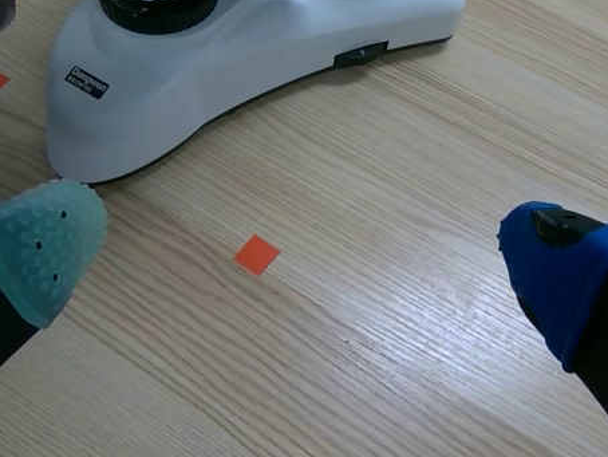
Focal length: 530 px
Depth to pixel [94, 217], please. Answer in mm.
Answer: 110mm
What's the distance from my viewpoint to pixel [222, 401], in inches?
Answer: 10.6in
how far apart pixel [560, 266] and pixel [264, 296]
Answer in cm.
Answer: 21.4cm
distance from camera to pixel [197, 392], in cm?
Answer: 27.0cm
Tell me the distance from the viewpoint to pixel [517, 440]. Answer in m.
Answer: 0.265m
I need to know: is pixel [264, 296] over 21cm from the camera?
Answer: Yes
